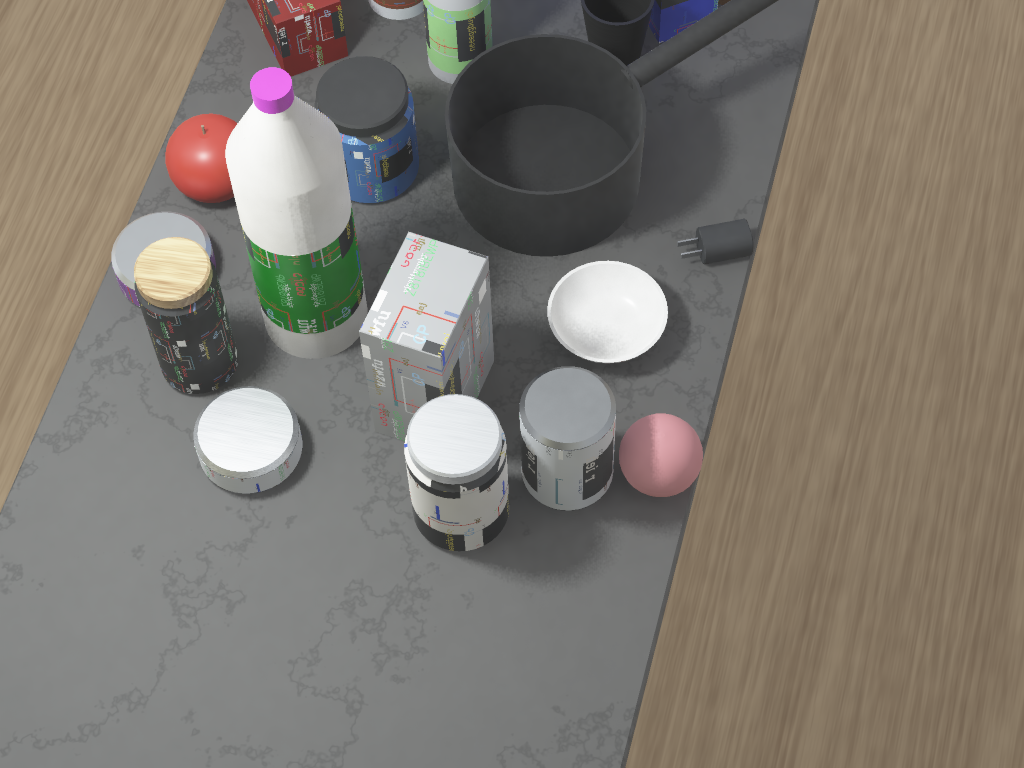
dist the ball at 660,455 to the surface at 468,474, in metres? Leave out the unit.

0.17

What's the camera's distance to the ball at 660,455, in metres? Leave out the unit.

1.58

Checking: how far is the bowl at 607,311 from my camera right now, in metres? Leave out the unit.

1.72

I want to know how far the cup at 618,25 is from the camera. (Unit: metres) Leave out the unit.

1.79

Could you figure out which of the surface at 468,474 and the pot at 559,134 is farther away?

pot at 559,134

How far off is the surface at 109,575 from whoever took this picture, in metres? Leave out the unit.

1.61

Compared to the surface at 459,445, how much farther from the lens is the surface at 590,41, in metres? Leave out the unit.

0.32

Which is at less depth: the surface at 469,43 or the surface at 681,631?

surface at 469,43

